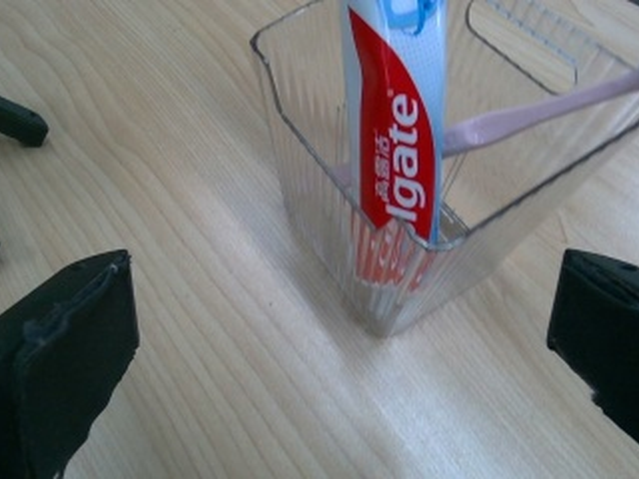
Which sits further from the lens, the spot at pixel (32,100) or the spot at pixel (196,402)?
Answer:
The spot at pixel (32,100).
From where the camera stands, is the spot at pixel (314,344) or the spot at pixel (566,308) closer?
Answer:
The spot at pixel (566,308).
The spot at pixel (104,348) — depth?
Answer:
74 mm.
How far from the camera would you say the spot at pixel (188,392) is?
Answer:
201 mm.
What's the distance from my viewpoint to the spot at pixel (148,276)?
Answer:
230 mm.
